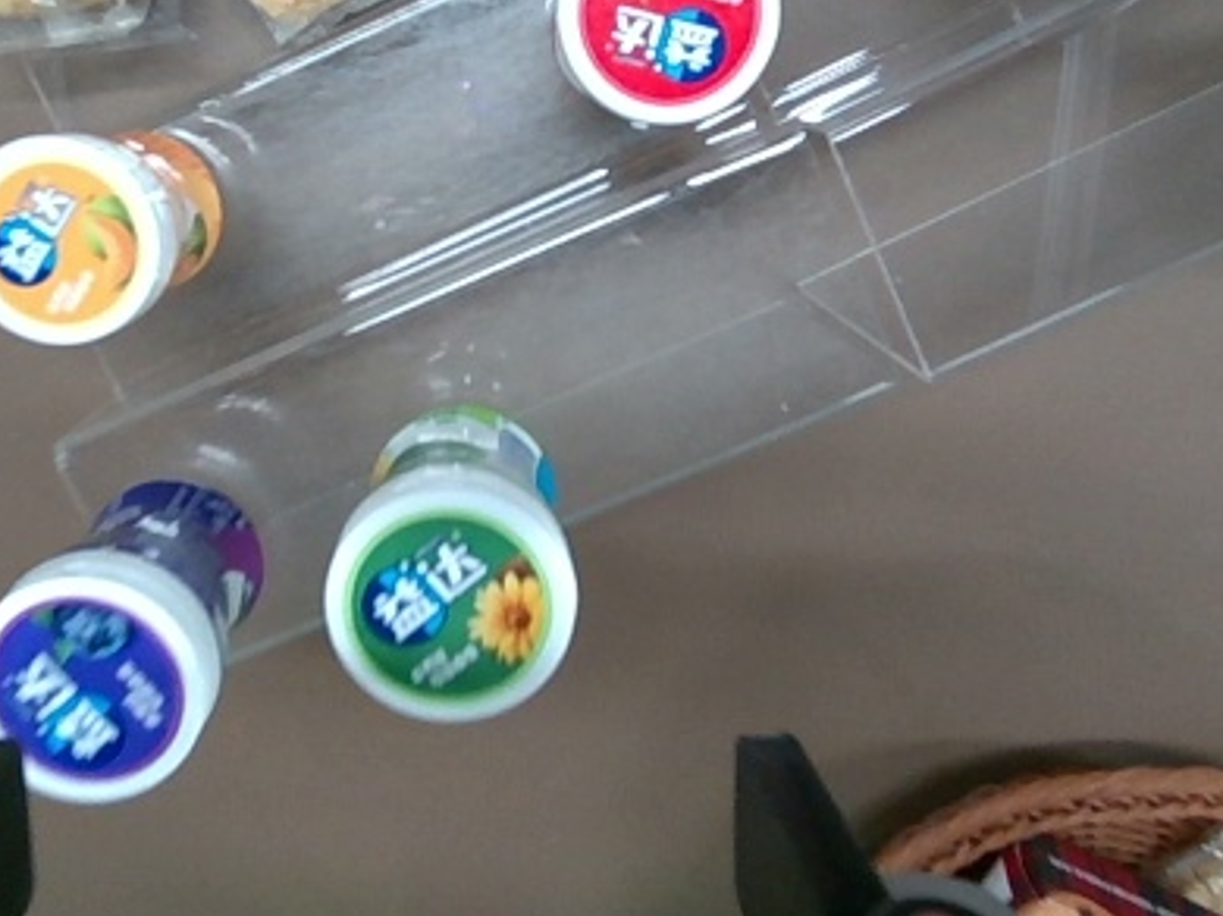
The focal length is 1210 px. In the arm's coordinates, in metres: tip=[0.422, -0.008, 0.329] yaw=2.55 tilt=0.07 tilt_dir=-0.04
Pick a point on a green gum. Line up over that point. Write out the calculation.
Green gum: at (450, 591)
Where the gripper would land: (455, 499)
Gap right in the image: about -0.001 m
Gap up in the image: about -0.020 m
Image right, in the arm's axes = (cos(yaw), sin(yaw)) = (cos(2.55), sin(2.55)) = (-0.830, 0.558)
Image up, in the arm's axes = (-sin(yaw), cos(yaw)) = (-0.558, -0.830)
Move = gap right * image right + gap up * image up = -0.001 * (-0.830, 0.558) + (-0.020) * (-0.558, -0.830) = (0.012, 0.016) m
Target = tip + move = (0.422, -0.008) + (0.012, 0.016) = (0.434, 0.008) m
Length of the move = sqrt(0.012^2 + 0.016^2) = 0.02000 m
Lined up to begin with (within 0.02 m)? 0.02000 >= 0.02, so no
